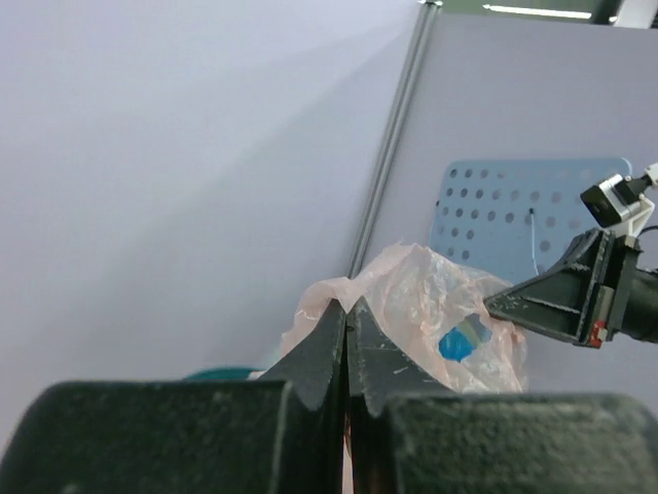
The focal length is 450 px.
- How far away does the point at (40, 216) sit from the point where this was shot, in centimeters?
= 62.7
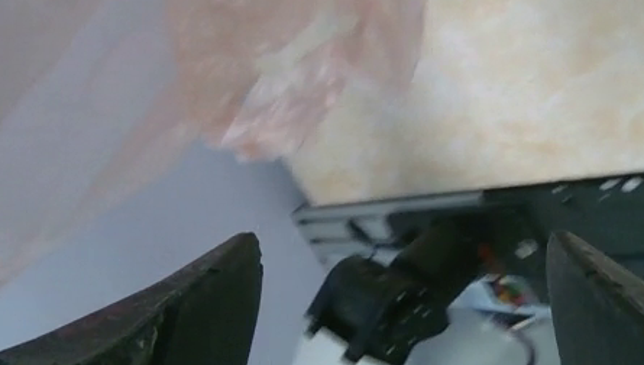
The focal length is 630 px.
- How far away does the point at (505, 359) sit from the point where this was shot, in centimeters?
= 62.6
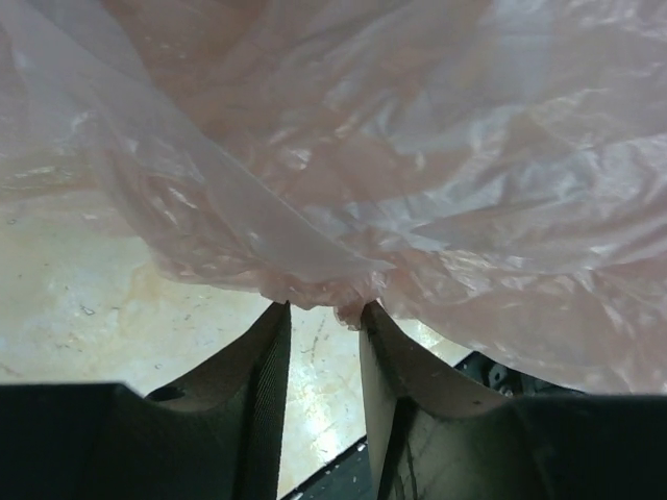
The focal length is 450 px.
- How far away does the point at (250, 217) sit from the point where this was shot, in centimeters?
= 14.4
